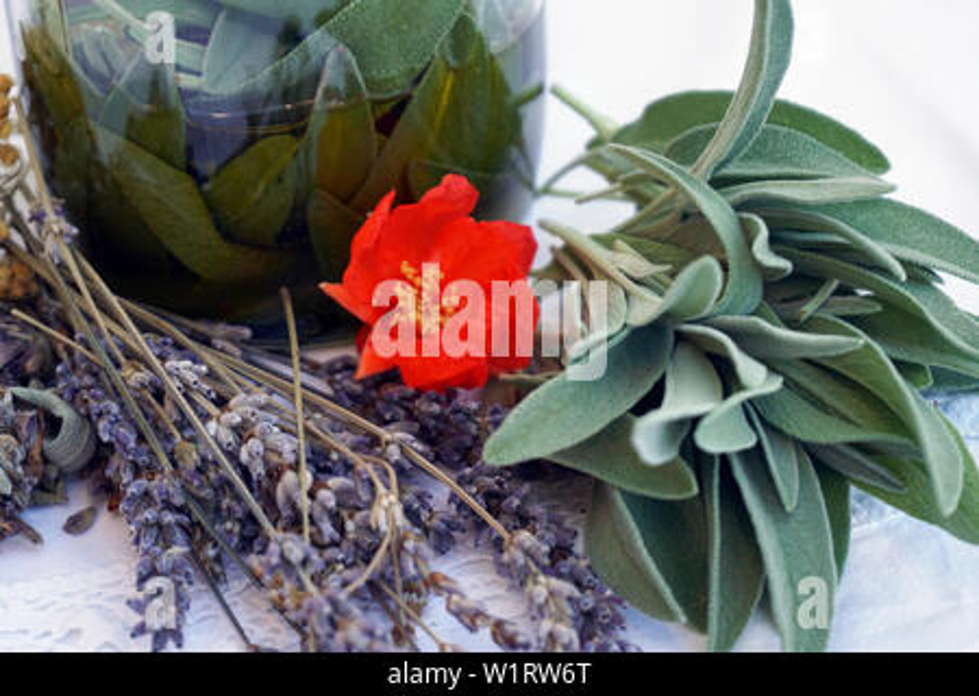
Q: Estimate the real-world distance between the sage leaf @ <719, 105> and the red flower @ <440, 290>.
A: Straight line: 10.1 centimeters.
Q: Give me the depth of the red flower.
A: About 47.0 centimeters from the camera.
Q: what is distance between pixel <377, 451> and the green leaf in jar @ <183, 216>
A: About 8.1 centimeters.
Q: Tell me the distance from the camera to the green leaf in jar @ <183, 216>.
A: Its depth is about 48.0 centimeters.
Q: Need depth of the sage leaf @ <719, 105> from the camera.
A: About 51.7 centimeters.
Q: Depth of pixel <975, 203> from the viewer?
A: About 60.5 centimeters from the camera.
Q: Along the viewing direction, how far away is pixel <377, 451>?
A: Depth: 45.3 centimeters.
